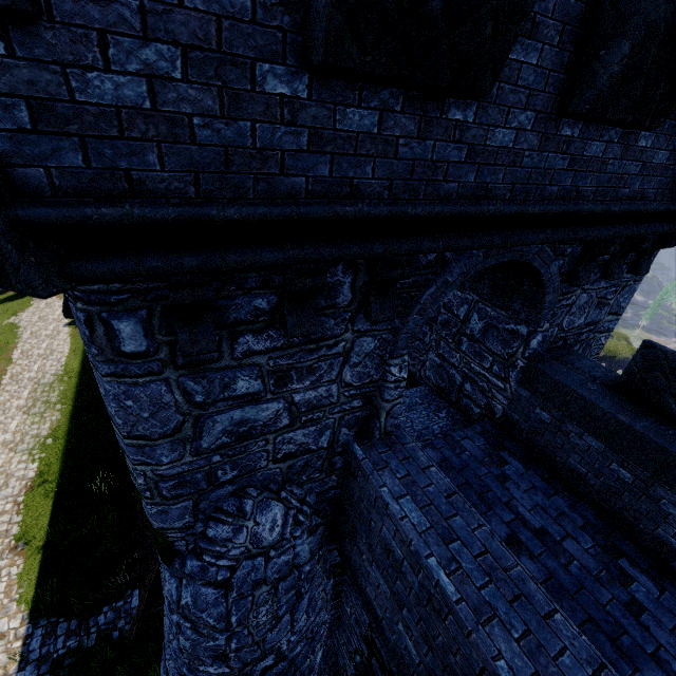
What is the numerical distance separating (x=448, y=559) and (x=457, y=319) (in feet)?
16.2

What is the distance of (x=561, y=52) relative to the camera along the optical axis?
2.88 metres

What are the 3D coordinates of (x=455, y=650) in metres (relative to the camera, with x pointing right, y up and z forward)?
(1.22, -3.23, 3.49)

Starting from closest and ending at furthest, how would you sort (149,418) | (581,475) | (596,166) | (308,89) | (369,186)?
(308,89)
(369,186)
(149,418)
(596,166)
(581,475)

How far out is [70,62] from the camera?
1.65m

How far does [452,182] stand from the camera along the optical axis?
304 centimetres

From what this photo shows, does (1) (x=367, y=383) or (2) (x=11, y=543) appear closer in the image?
(1) (x=367, y=383)

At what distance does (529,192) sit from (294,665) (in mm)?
8718

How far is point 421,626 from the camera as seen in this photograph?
13.2ft

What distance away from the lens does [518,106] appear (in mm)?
2951

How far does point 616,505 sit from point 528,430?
1.60 m

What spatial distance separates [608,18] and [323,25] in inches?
103

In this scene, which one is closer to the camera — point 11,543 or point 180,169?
point 180,169

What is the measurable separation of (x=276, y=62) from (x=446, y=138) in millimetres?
1479

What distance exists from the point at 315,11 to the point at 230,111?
697mm

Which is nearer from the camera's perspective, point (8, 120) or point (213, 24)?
point (8, 120)

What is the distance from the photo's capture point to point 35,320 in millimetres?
26734

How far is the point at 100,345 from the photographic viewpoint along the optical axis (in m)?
2.92

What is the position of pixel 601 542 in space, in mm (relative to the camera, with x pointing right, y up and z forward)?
(3996, -3099, 5125)

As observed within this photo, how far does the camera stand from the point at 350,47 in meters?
1.88

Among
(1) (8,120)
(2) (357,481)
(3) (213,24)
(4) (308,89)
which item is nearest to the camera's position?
(1) (8,120)

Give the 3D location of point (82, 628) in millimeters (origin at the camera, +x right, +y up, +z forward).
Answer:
(-8514, -9712, 11281)

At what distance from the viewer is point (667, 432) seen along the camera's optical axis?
15.8 feet
